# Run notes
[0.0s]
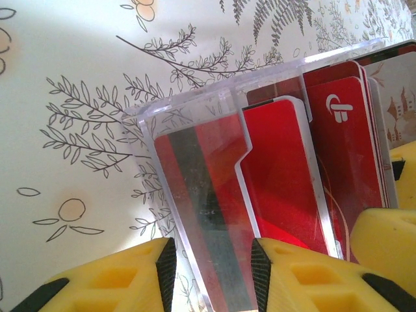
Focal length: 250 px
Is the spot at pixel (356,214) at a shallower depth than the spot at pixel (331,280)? No.
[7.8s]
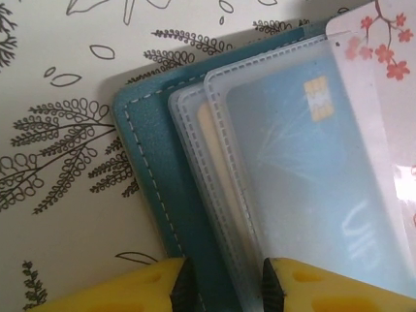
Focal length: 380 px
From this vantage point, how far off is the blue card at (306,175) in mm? It's 98 millimeters away.
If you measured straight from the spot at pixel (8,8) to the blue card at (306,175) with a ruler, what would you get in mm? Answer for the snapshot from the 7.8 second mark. Just about 78 millimeters.
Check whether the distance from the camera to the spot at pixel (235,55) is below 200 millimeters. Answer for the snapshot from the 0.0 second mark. Yes.
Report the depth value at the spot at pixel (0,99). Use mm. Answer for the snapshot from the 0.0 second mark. 77 millimeters from the camera.
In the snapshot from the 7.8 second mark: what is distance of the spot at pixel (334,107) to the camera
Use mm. Depth: 99 millimeters.
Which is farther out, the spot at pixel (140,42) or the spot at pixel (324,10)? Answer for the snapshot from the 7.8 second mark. I think the spot at pixel (324,10).
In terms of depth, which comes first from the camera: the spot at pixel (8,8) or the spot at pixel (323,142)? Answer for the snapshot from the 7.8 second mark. The spot at pixel (8,8) is the nearer one.
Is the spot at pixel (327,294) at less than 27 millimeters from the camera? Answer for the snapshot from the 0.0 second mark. No.
